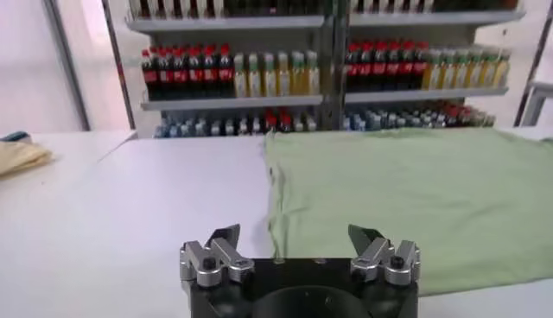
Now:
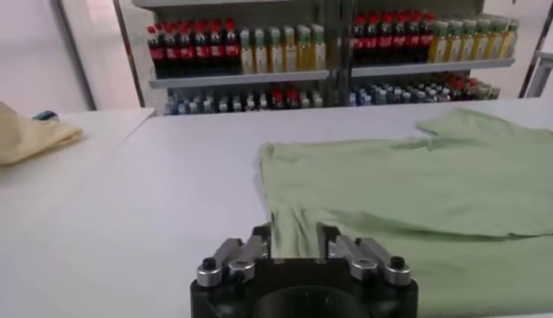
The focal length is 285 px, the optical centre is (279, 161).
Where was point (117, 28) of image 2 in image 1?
[110, 51]
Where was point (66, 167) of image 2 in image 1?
[23, 192]
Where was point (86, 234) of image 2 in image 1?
[18, 275]
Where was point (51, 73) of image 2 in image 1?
[46, 94]
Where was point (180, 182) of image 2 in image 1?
[143, 213]
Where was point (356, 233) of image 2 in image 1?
hidden
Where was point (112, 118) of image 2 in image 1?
[89, 140]
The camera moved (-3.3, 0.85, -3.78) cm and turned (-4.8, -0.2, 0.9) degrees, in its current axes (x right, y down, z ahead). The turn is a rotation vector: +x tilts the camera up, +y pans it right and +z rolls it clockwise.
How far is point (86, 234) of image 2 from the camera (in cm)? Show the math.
Same point in image 1: (18, 275)
Lens distortion: small
Without the rotation = (18, 275) rotated by (4.8, 0.2, -0.9) degrees = (29, 252)
Shift in x = 29 - 86 = -57 px
Pixels from centre = 29 - 279 = -250 px
Depth = (focal length * move right - pixels from centre * move ahead) / shift = (285 * (-3.3) - (-250) * (-3.78)) / (-57) = (-940.5 - 945) / (-57) = -1885.5 / (-57) = 33.1 cm
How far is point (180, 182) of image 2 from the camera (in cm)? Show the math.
Same point in image 1: (143, 213)
Lens distortion: small
Without the rotation = (143, 213) rotated by (4.8, 0.2, -0.9) degrees = (146, 191)
Shift in x = 146 - 180 = -34 px
Pixels from centre = 146 - 279 = -133 px
Depth = (focal length * move right - pixels from centre * move ahead) / shift = (285 * (-3.3) - (-133) * (-3.78)) / (-34) = (-940.5 - 502.74) / (-34) = -1443.24 / (-34) = 42.4 cm
